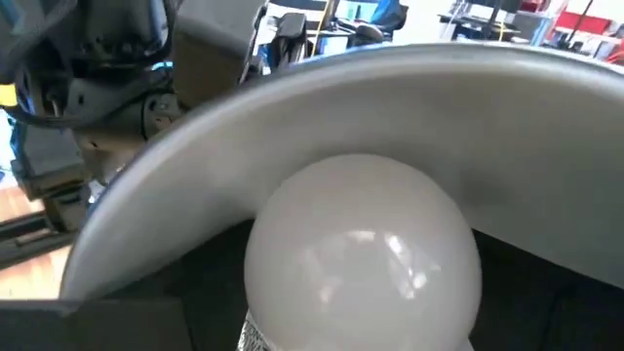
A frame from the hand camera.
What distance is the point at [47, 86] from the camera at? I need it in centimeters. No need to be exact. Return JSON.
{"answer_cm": 18}
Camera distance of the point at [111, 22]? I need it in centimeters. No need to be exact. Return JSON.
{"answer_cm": 16}
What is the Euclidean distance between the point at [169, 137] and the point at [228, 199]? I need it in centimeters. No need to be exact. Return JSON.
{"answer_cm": 2}
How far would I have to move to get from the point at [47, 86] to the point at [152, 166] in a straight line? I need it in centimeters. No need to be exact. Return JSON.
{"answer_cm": 17}
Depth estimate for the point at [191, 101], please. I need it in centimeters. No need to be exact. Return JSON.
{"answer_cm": 16}
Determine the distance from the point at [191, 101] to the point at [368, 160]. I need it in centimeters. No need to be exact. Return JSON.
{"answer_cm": 12}
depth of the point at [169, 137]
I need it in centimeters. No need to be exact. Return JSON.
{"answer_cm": 6}
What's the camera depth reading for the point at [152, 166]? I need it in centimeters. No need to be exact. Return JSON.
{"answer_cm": 6}
